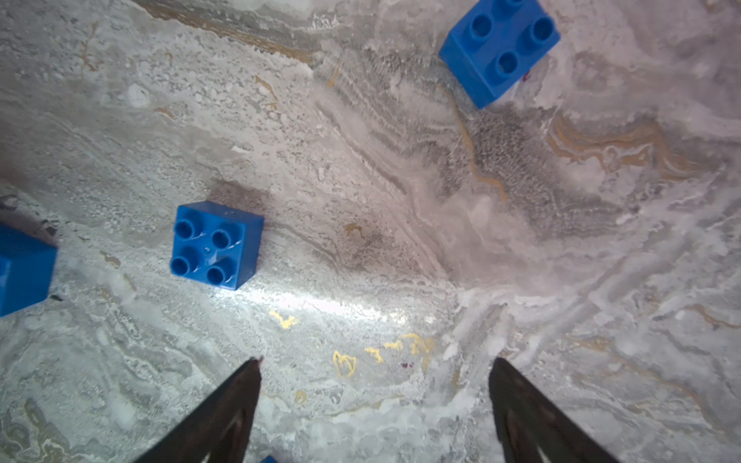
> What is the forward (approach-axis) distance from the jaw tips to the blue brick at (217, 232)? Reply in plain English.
Along the tool axis, the blue brick at (217, 232) sits beyond the tool tip by 0.04 m.
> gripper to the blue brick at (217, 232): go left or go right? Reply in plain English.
The lateral correction needed for the blue brick at (217, 232) is to the left.
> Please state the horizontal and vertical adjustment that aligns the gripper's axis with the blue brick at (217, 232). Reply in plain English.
To line the gripper up with the blue brick at (217, 232) in its own frame, it should move 0.07 m left and 0.03 m up.
